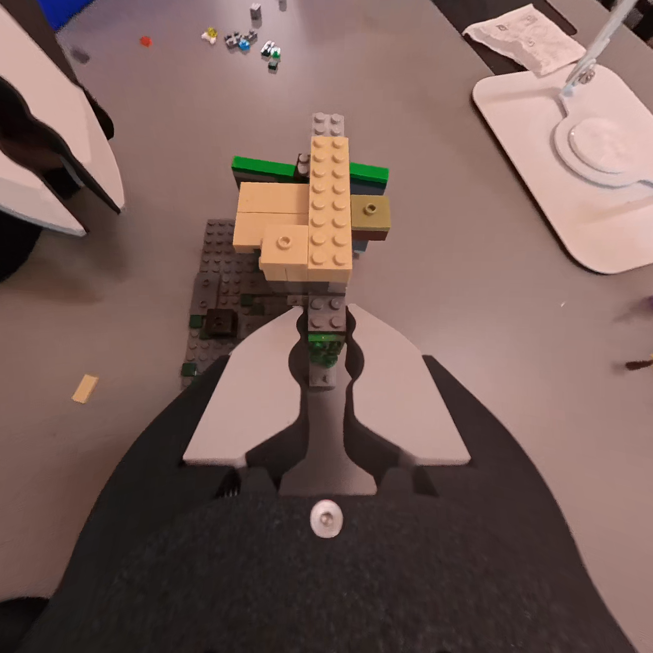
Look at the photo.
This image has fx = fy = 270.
Prompt: Between the spot at pixel column 115, row 389 and the lego build at column 300, row 226, which is further from where the shot was taken?
Response: spot at pixel column 115, row 389

Prompt: How much distance separates the camera from the spot at pixel column 18, row 196 in mm? Digits only.
Response: 114

Prompt: What's the distance from my viewpoint to the spot at pixel column 88, row 156 in mm? Digits only.
Response: 126

Prompt: What's nearer the camera in this picture, the spot at pixel column 598, row 423 or the spot at pixel column 200, row 167?
Response: spot at pixel column 598, row 423

Prompt: How far off is the spot at pixel column 181, row 237 from whoever took this picture in mm? Digits only.
Response: 209

Prompt: 400 mm — is the spot at pixel column 263, row 307 closer than that to the camera? Reply YES or NO.
Response: YES

